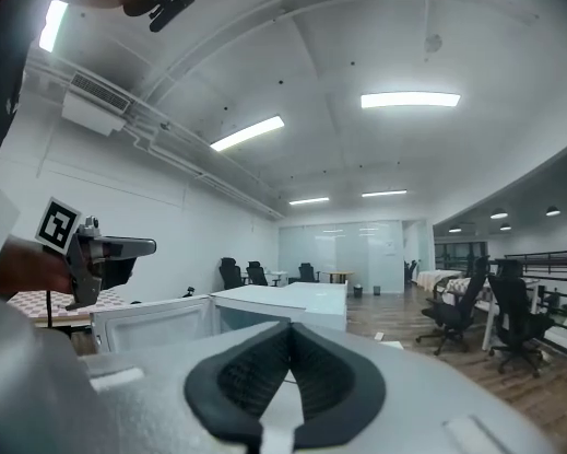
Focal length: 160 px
Operator: At what distance from the camera does the spot at pixel (216, 225) appear? Give it in metres.
Robot: About 4.29 m
Operator: How far into the scene is the spot at pixel (215, 185), counting from the camera? Give it in metres.
Robot: About 3.79 m
Operator: Which of these is closer to the viewer: the spot at pixel (276, 256) or the spot at pixel (170, 171)?
Robot: The spot at pixel (170, 171)
Operator: What depth does the camera see the spot at pixel (293, 139) at? Give it in metres.
Robot: About 3.76 m
Operator: the depth at the spot at pixel (437, 267)? Give it in metres.
Robot: About 4.40 m
Operator: How far away does the spot at pixel (356, 237) sit from the point where this was shot? Give it in metres.
Robot: About 5.65 m
